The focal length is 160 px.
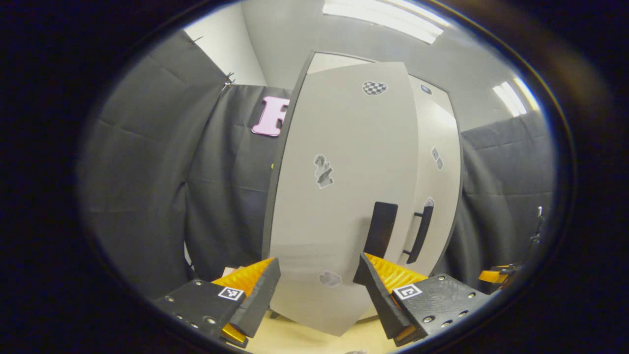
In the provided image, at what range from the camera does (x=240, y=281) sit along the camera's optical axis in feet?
0.27

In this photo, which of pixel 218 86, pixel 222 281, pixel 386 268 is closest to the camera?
pixel 222 281

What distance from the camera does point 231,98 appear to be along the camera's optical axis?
85.9 centimetres

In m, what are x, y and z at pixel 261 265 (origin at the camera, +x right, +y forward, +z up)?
(-0.049, 0.117, -0.092)

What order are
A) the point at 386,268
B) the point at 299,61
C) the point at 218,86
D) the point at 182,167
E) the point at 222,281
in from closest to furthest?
the point at 222,281
the point at 386,268
the point at 182,167
the point at 218,86
the point at 299,61

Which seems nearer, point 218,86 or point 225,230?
point 225,230

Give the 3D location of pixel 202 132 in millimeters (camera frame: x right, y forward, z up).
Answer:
(-691, 756, 313)

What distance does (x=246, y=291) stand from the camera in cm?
7.1

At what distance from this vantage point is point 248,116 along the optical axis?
0.87m

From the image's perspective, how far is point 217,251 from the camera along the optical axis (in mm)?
657

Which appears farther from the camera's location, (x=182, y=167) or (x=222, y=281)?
(x=182, y=167)

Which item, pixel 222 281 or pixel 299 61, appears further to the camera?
pixel 299 61

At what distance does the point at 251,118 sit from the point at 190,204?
2.263 feet

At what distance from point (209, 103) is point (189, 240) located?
97.1 cm

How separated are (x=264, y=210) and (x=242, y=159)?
13.57 inches

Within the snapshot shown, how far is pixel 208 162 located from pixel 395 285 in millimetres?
953

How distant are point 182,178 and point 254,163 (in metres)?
0.44

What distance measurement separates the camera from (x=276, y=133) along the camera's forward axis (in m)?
0.91

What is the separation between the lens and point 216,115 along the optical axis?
2.645 feet

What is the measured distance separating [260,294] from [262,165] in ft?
2.73

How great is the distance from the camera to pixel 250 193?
79.7 centimetres

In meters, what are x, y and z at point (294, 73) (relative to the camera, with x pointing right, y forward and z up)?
(-0.314, 1.997, 1.873)

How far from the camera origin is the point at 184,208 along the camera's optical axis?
2.035ft
